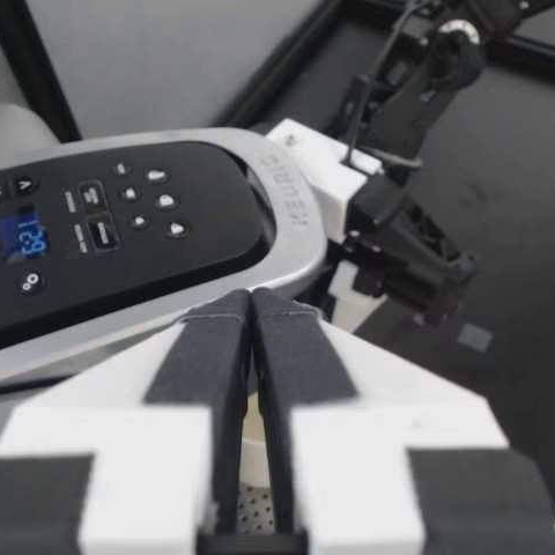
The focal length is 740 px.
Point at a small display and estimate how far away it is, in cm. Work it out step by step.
Position in the image: (23, 236)
Edge pixels: (1, 239), (44, 229)
Apparent size = sqrt((44 - 1)^2 + (239 - 229)^2) = 44 px
Physical size: about 1.7 cm
Distance = focal length * physical size / apparent size = 740 * 1.7 / 44 = 28.6 cm
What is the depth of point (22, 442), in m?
0.063
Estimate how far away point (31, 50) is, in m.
0.467
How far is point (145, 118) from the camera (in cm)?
62.5
